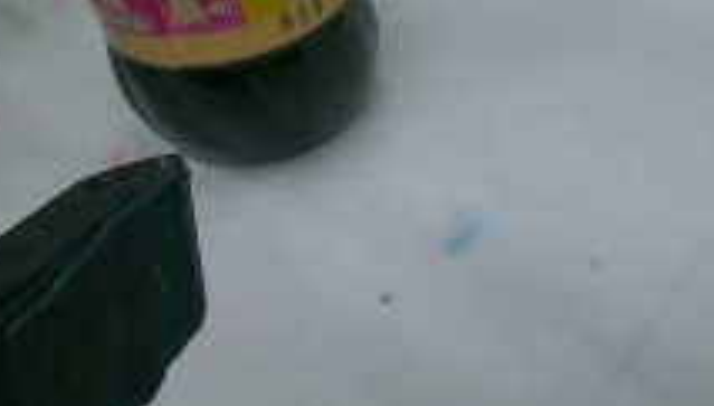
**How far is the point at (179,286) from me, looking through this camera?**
about 8.3 centimetres

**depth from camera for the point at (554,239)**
about 16.0 centimetres

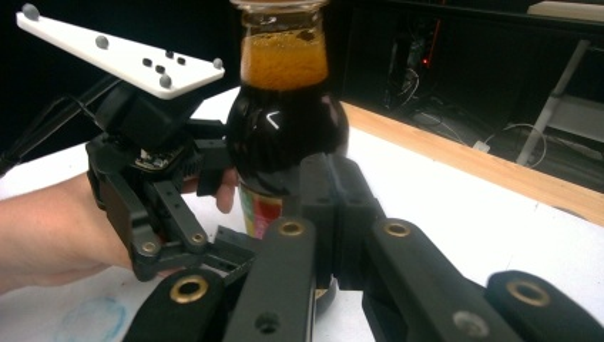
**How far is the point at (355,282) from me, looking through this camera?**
about 8.1 centimetres

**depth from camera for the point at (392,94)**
about 180.5 centimetres

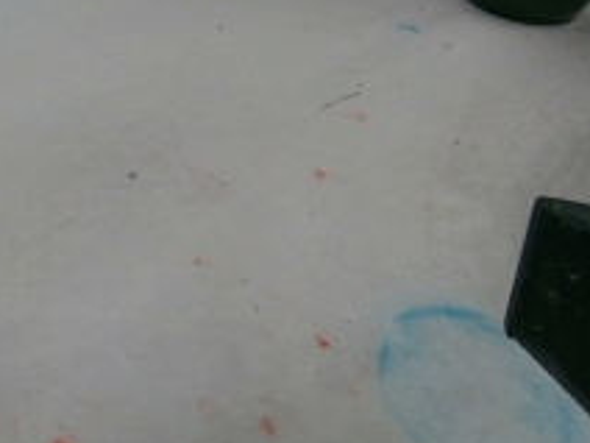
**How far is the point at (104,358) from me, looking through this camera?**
about 17.4 centimetres

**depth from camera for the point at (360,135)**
about 28.9 centimetres

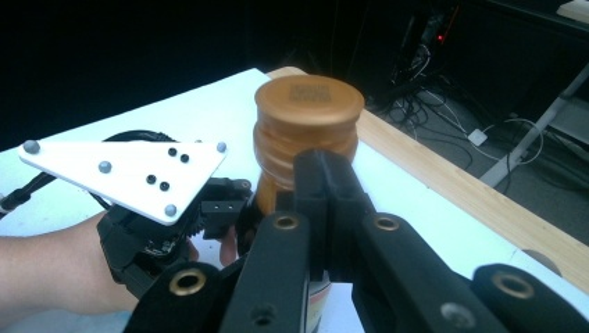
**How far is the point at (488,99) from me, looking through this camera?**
about 157.9 centimetres

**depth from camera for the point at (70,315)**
about 26.8 centimetres

